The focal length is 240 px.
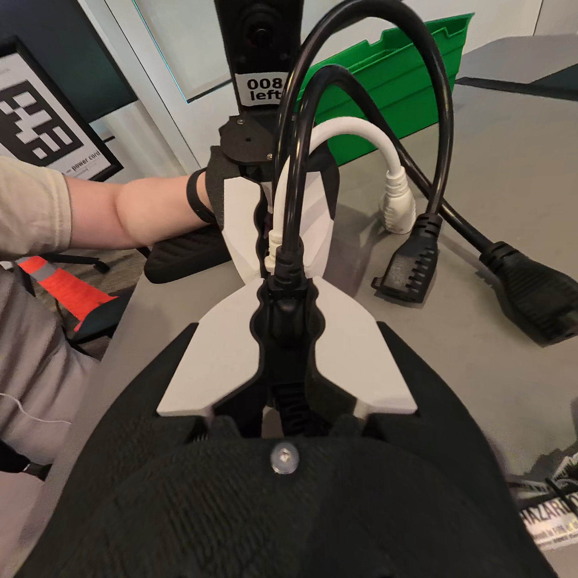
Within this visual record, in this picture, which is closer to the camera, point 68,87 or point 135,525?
point 135,525

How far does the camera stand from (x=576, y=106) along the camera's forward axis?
0.268m

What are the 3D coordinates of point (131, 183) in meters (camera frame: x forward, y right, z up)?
(0.342, -0.222, 0.148)

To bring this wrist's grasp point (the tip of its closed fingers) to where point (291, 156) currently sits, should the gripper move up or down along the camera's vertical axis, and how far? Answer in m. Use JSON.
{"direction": "up", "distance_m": 0.053}

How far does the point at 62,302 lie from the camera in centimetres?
147.1

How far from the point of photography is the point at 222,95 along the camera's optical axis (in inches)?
87.92

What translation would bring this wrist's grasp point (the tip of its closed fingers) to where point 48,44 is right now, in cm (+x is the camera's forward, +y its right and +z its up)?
(75.2, -88.8, 90.0)

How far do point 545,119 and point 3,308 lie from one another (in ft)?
2.117

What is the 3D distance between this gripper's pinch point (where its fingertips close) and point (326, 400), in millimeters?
85

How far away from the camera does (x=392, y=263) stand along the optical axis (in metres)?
0.170

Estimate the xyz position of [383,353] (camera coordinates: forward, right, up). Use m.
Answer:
(0.079, 0.031, -0.021)

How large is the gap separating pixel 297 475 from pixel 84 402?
26.9 centimetres

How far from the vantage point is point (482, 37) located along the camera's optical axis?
7.169 ft

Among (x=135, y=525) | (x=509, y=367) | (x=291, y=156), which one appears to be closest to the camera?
(x=135, y=525)

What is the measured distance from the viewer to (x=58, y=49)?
0.910 m

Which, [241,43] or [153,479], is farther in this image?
[241,43]

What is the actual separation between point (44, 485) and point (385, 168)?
1.502ft

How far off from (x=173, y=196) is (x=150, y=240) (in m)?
0.088

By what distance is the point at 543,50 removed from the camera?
0.396 meters

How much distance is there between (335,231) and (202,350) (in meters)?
0.220

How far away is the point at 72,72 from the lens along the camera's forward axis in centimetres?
95.3

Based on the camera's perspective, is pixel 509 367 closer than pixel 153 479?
No

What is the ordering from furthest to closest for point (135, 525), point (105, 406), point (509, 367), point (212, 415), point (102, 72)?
point (102, 72)
point (105, 406)
point (509, 367)
point (212, 415)
point (135, 525)

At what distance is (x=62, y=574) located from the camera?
3.7 centimetres

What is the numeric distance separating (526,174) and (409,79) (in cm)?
18.7

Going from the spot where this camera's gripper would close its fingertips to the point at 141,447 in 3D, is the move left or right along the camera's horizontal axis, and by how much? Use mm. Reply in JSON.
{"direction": "left", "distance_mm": 33}

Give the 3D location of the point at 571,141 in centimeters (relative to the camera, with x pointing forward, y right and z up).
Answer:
(23.6, 27.5, 14.4)
